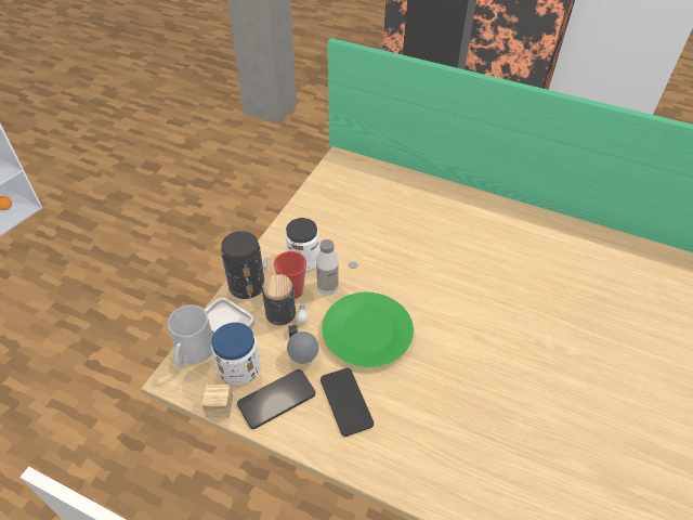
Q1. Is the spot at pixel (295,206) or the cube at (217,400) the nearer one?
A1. It looks like the cube at (217,400) is nearer.

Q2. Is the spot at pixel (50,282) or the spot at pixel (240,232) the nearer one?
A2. It looks like the spot at pixel (240,232) is nearer.

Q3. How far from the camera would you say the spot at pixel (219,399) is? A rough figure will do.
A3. The depth is 114cm.

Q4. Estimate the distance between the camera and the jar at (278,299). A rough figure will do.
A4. 125cm or so.

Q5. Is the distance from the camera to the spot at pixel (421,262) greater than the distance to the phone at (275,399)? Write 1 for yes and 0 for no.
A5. 1

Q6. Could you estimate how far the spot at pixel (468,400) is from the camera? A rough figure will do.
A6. That's 120cm.

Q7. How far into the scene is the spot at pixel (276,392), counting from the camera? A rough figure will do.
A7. The depth is 120cm.

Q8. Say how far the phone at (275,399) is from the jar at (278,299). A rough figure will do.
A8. It comes to 20cm.

